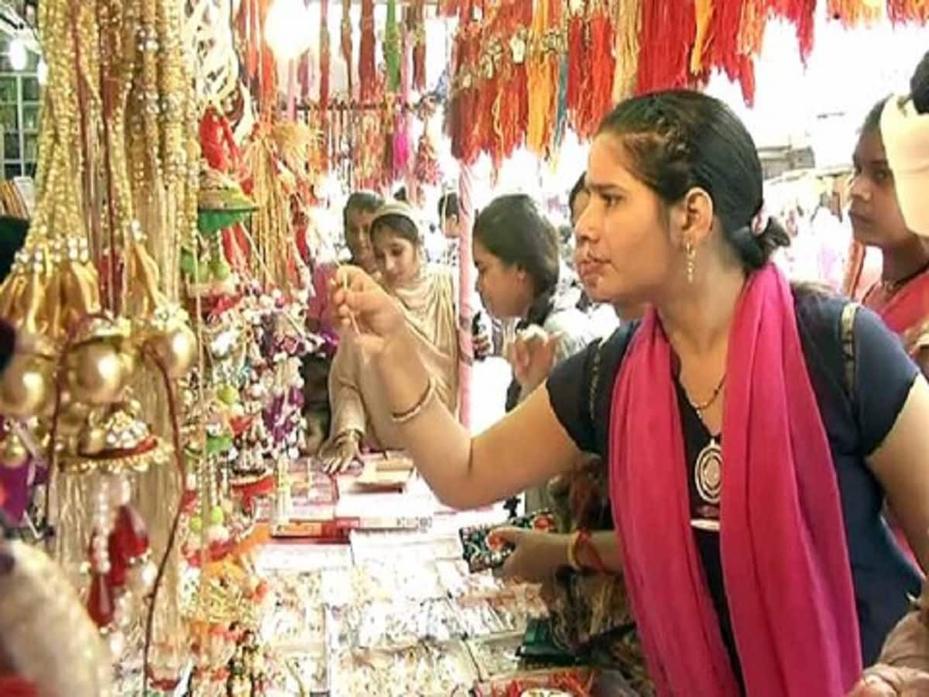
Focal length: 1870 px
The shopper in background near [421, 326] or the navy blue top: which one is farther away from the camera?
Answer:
the shopper in background
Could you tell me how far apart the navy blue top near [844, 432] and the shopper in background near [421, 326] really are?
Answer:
2.19 m
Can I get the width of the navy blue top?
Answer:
0.49 m
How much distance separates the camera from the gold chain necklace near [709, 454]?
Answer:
2.30 m
